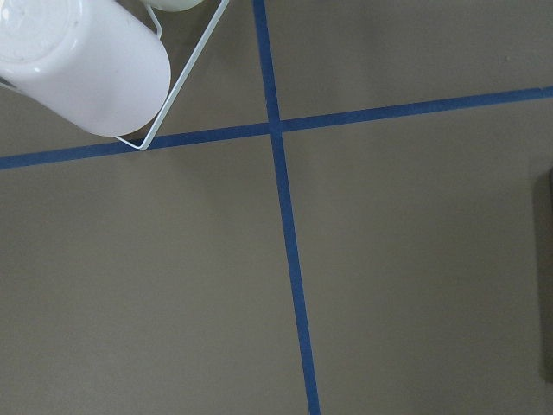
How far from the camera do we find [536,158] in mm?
354

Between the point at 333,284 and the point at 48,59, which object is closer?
the point at 48,59

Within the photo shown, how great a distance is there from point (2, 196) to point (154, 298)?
0.503 feet

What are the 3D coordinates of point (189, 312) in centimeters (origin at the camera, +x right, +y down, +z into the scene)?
(-7.6, 8.9, 35.0)

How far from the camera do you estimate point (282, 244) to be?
35.0 centimetres

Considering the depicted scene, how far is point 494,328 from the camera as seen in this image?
36.2 cm

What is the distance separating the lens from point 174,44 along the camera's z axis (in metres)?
0.333

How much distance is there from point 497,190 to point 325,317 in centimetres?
18.9

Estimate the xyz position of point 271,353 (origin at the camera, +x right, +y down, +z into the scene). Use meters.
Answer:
(-0.005, 0.127, 0.356)

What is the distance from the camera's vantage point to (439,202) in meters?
0.353

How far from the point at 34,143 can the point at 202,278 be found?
7.13 inches

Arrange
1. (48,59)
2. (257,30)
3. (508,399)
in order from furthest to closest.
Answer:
(508,399), (257,30), (48,59)

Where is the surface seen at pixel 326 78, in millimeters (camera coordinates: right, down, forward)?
(42, -112, 342)

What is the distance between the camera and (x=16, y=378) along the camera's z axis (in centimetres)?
34.8

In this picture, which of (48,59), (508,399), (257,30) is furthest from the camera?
(508,399)

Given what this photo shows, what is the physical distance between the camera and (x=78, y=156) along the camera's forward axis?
0.338 metres

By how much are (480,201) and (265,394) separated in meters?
0.256

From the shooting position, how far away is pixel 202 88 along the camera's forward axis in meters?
0.338

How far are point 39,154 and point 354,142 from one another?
0.267 metres

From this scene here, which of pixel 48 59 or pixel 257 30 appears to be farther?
pixel 257 30

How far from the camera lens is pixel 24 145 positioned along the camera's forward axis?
13.20 inches

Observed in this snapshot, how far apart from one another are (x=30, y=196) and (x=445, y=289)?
36.7cm

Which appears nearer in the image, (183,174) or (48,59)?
(48,59)
